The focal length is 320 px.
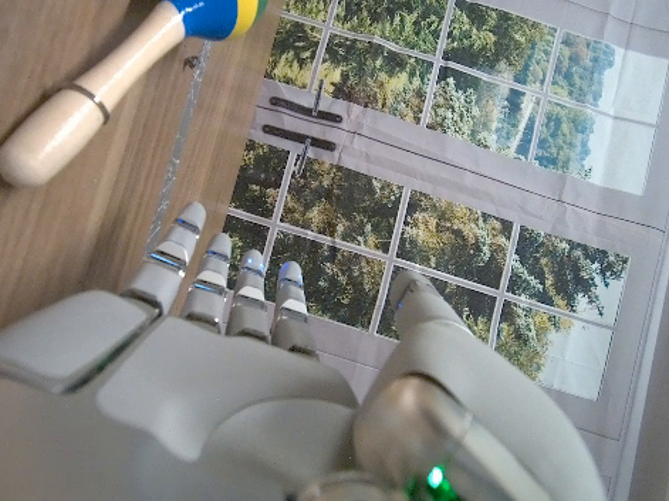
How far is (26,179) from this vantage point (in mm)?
96

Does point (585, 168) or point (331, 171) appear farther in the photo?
point (585, 168)

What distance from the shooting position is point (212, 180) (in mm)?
367

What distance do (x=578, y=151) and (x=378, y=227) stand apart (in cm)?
37.5

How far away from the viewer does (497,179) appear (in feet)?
1.909

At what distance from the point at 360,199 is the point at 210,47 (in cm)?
31.7

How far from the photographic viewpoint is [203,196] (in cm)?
34.3

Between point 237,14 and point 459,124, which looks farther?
point 459,124

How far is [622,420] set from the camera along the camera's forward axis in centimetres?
58.4

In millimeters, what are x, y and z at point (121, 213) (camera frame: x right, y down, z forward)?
(-132, -21, 180)

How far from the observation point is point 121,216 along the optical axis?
0.181 metres

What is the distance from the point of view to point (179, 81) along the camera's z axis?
218mm

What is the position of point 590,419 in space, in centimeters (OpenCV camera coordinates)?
(41.7, 26.1, 57.6)

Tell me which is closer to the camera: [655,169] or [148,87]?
[148,87]

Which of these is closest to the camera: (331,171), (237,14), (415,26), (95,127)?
(95,127)

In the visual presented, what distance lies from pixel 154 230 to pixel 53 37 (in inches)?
5.64

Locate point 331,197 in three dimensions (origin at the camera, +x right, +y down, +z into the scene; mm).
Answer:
(-8, -79, 526)

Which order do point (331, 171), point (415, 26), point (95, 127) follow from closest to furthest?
point (95, 127) → point (331, 171) → point (415, 26)

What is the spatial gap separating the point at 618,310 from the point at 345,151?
52.3 centimetres

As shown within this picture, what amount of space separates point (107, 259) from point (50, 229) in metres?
0.053

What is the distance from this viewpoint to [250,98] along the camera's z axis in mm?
463

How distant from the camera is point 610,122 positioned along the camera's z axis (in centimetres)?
62.4
